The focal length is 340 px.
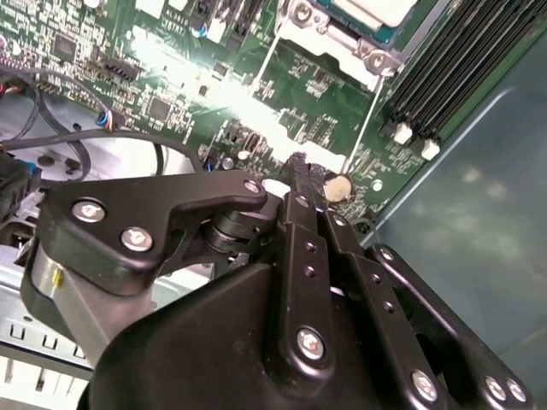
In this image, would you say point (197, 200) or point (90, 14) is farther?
point (90, 14)

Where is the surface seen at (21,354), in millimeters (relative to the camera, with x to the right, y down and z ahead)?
(-160, 97, 215)

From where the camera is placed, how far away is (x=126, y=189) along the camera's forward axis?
0.275 feet

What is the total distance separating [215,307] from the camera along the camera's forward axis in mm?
69

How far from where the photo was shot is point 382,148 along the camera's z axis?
8.44 inches

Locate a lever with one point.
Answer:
(368, 117)

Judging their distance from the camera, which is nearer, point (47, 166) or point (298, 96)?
point (298, 96)

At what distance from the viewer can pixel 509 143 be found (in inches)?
6.59

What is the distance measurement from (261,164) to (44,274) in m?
0.163

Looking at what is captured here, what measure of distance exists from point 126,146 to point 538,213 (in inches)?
9.32

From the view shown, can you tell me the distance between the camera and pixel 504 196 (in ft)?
0.517

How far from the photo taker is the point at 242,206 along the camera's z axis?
10.8 centimetres

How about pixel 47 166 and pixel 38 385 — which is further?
pixel 38 385

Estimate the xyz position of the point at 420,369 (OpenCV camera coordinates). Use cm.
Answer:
(3.0, 3.4, 6.8)

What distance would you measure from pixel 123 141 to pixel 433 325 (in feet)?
0.710

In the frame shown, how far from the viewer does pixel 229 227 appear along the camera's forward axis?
0.111 metres

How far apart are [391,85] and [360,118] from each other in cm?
2.5

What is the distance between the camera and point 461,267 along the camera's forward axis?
164mm

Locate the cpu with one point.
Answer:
(377,6)
